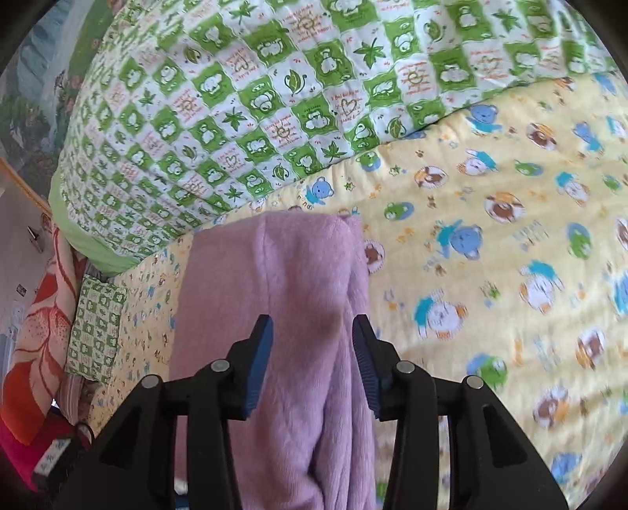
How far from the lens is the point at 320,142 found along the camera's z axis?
25.7cm

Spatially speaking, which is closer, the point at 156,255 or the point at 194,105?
the point at 194,105

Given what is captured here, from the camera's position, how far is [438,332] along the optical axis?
147 millimetres

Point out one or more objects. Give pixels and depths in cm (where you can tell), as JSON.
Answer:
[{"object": "small pillow", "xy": [96, 330]}, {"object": "green quilt", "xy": [275, 98], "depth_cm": 21.4}, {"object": "cloth", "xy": [275, 283]}]

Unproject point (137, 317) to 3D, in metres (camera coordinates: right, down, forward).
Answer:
(-0.431, 0.143, 0.474)

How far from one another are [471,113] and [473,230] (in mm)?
128

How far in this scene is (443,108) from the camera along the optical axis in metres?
0.18

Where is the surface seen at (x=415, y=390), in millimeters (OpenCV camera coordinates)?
(33, 42, 65)

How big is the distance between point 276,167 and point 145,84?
8.58 inches

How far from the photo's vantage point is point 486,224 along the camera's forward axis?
0.484ft

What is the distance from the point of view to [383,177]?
0.23 m

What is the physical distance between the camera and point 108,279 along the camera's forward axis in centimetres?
62.7

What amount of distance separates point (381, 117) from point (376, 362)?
9.44 inches

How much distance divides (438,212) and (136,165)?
0.41 metres

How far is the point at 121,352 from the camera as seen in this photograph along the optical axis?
51.5 centimetres

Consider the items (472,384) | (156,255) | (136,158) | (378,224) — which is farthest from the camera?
(156,255)

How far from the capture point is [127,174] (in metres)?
0.29
